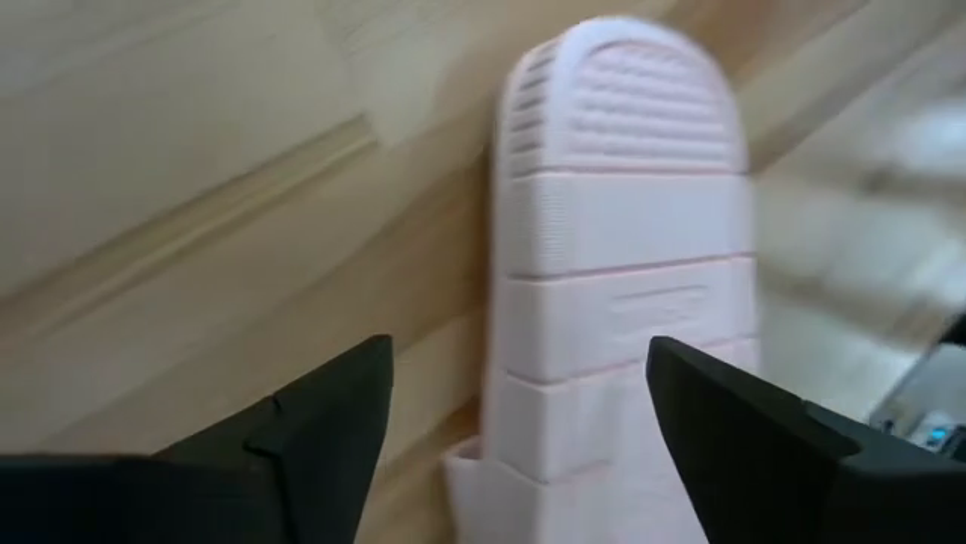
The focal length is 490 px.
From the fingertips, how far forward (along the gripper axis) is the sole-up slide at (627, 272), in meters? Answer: approximately 0.029 meters
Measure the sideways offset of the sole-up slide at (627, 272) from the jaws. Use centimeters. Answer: right by 2.8 centimeters
